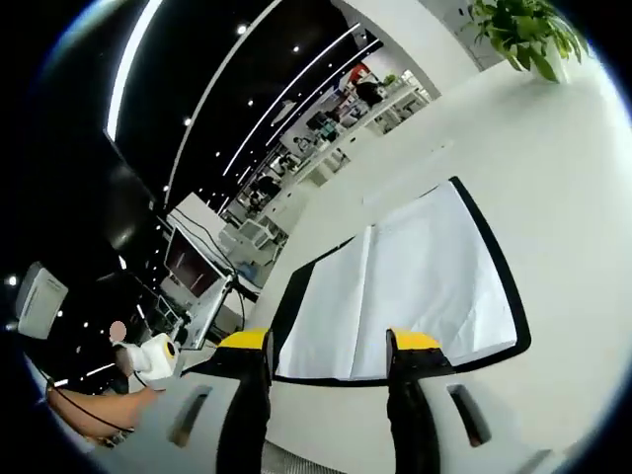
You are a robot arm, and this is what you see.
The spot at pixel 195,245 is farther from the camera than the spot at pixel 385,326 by 32.4cm.
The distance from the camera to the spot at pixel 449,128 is 45.0cm.
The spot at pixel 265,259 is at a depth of 362.7cm.
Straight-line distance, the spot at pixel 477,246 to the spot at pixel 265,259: 366.2cm.
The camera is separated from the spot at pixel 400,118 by 354.1cm.
